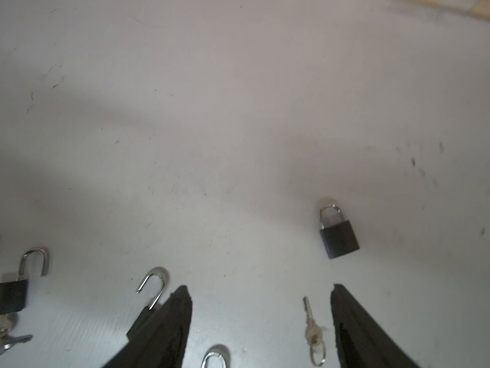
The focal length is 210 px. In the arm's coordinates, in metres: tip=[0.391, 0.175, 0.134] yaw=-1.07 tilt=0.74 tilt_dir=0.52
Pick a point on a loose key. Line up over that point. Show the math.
Loose key: at (310, 328)
Going straight down, the gripper lands at: (262, 265)
Error right in the image ≈ 0.046 m
Error up in the image ≈ -0.054 m
Image right, in the arm's axes = (cos(yaw), sin(yaw)) = (cos(-1.07), sin(-1.07)) = (0.480, -0.877)
Image up, in the arm's axes = (-sin(yaw), cos(yaw)) = (0.877, 0.480)
Move = error right × image right + error up × image up = 0.046 × (0.480, -0.877) + (-0.054) × (0.877, 0.480) = (-0.025, -0.066) m
New position = tip + move = (0.391, 0.175) + (-0.025, -0.066) = (0.366, 0.109) m
Distance to move = √((-0.025)² + (-0.066)²) = 0.071 m
Already lined up (within 0.02 m)? 0.071 ≥ 0.02, so no
